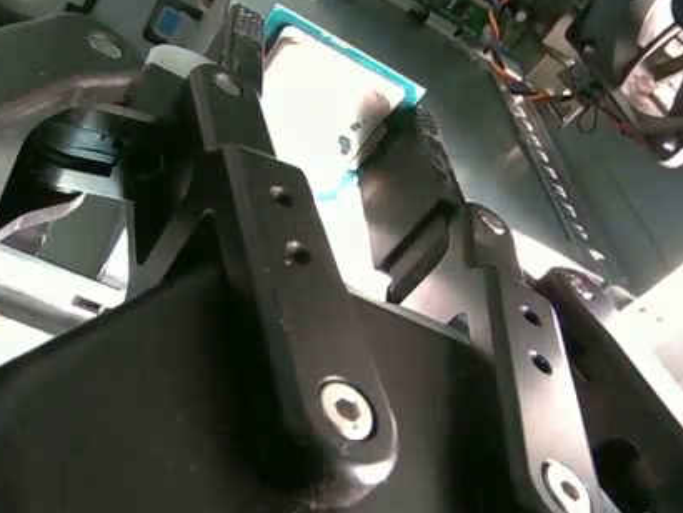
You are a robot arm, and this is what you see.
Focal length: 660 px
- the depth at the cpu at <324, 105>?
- 14.9 centimetres.
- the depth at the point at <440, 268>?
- 12.6 centimetres.
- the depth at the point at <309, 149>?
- 15.6 centimetres.
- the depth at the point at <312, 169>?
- 16.0 centimetres.
